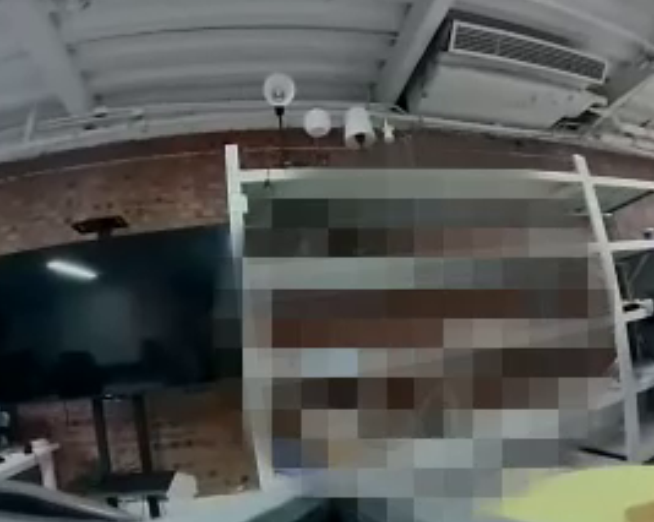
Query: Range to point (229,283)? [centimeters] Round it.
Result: 161 centimeters
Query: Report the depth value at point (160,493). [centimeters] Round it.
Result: 129 centimeters
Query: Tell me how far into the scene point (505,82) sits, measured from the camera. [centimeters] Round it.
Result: 217 centimeters
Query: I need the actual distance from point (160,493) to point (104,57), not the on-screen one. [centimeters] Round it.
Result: 239 centimeters
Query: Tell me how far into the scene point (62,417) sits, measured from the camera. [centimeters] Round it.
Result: 167 centimeters
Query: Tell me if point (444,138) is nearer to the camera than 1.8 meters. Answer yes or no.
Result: no
